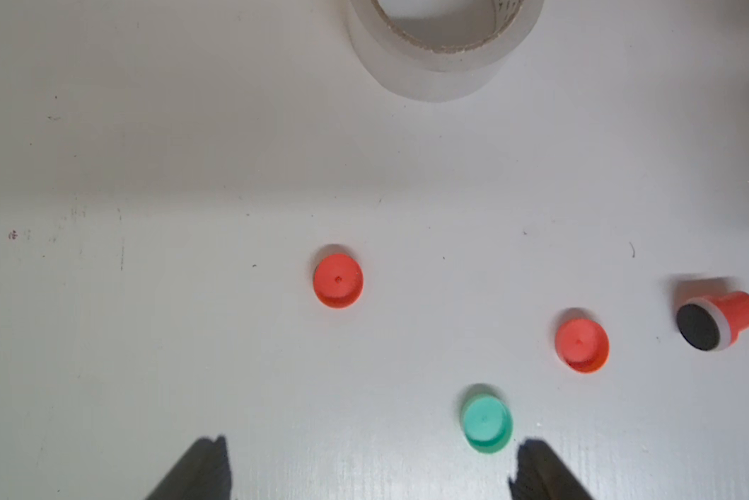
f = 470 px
Which side of the bare red stamp is the inner side, facing the green cap at <486, 420>, in the image, right or left?
[A] right
[B] left
B
If the gripper was sweeping leftward in the camera view to line up with the green cap at <486, 420> and stopped now, which describes its error, stopped short or overshot?
[A] stopped short
[B] overshot
B
If the bare red stamp were reflected across the gripper in the camera view, which side of the gripper would it end up on, left or right?
[A] right
[B] left
B
